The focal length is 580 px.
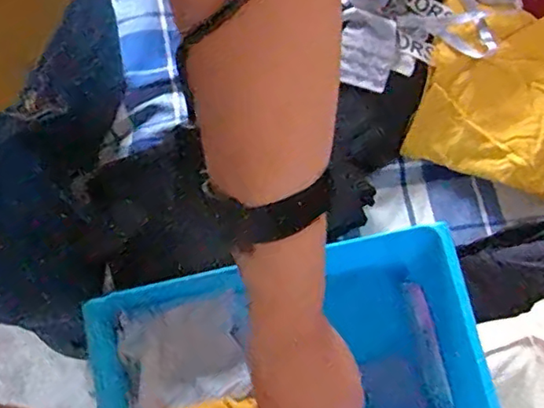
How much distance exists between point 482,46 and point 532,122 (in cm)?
9.4

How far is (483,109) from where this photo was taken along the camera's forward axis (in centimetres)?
57.7

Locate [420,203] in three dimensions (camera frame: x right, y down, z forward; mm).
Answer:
(159, -1, 604)

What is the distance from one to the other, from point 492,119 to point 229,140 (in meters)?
0.372

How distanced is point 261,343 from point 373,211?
27.4cm

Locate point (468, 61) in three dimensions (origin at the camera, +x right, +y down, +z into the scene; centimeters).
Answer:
(19.9, -14.4, 57.1)

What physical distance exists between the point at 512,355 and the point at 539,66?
30.4 cm

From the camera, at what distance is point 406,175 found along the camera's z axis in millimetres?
610

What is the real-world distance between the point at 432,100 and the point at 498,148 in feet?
0.274

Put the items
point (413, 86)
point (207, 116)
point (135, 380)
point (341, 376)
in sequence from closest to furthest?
point (207, 116) < point (341, 376) < point (135, 380) < point (413, 86)

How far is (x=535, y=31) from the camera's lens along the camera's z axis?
0.596 m

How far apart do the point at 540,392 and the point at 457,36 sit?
346 mm

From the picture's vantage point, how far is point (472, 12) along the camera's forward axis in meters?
0.580

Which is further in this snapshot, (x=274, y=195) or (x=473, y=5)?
(x=473, y=5)

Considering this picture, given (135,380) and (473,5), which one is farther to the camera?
(473,5)

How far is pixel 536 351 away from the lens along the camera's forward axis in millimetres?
468

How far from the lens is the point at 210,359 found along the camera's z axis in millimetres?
442

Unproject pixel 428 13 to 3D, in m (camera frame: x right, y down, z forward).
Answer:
(0.161, -0.194, 0.582)

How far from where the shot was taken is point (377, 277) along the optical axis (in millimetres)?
550

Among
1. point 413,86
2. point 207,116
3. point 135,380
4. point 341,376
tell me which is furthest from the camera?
point 413,86

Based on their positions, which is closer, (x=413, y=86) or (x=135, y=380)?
(x=135, y=380)

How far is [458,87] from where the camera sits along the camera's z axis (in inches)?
22.72

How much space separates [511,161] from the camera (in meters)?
0.569
